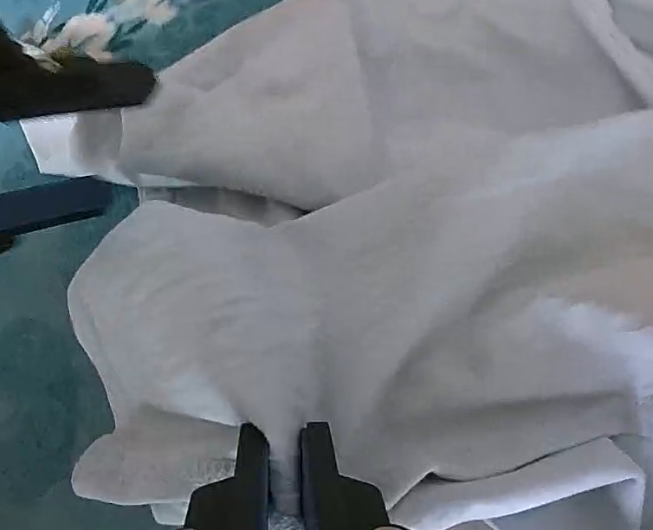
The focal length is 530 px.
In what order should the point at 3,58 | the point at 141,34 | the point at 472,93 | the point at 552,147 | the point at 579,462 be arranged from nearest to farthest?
1. the point at 3,58
2. the point at 579,462
3. the point at 552,147
4. the point at 472,93
5. the point at 141,34

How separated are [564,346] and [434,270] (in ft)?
0.14

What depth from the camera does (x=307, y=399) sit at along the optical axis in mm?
135

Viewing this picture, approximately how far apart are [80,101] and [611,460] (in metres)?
0.18

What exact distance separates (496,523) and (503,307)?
0.206ft

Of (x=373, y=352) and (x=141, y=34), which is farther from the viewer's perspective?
(x=141, y=34)

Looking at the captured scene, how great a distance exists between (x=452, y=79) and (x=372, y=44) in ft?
0.11

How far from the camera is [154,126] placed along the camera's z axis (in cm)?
18.1

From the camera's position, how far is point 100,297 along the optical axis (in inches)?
6.00

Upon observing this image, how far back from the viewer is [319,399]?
0.14 metres

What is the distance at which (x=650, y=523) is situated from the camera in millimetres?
123

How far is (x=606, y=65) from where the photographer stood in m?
0.16

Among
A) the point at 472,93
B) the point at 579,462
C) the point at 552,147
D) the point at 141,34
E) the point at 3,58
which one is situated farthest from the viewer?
the point at 141,34

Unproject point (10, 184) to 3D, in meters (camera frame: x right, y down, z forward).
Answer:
(-0.197, -0.054, 0.289)

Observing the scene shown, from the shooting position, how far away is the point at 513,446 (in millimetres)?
132

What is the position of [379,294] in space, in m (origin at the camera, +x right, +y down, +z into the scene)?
(0.015, 0.008, 0.148)

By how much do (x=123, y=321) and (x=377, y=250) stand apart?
78mm

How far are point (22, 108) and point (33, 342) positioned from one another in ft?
0.52

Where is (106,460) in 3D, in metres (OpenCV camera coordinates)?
(-0.063, 0.056, 0.136)

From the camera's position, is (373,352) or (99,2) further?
(99,2)

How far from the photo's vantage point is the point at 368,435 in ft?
0.45

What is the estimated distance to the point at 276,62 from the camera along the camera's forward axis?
0.20 m

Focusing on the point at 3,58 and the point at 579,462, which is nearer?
the point at 3,58
